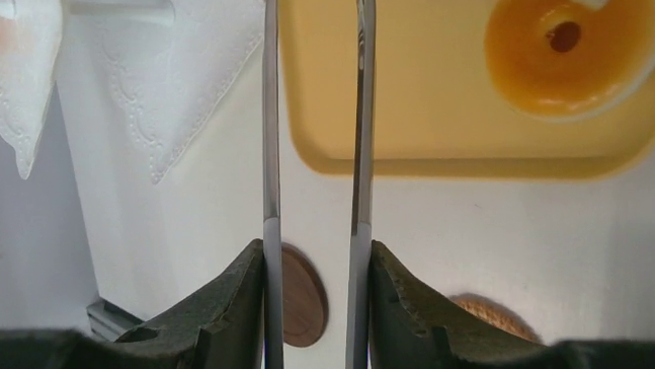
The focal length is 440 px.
Q1. What depth direction, closer to the camera or farther from it, takes the tan round coaster at pixel [306, 306] to the round orange toy tart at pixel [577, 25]? Return JSON.
A1. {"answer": "closer"}

Q2. is the round orange toy tart down or up from the tan round coaster at pixel [306, 306] in the photo? one word answer
Return JSON.
A2. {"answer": "up"}

Q3. Is the gripper currently left of the tan round coaster at pixel [306, 306]? Return JSON.
A3. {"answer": false}

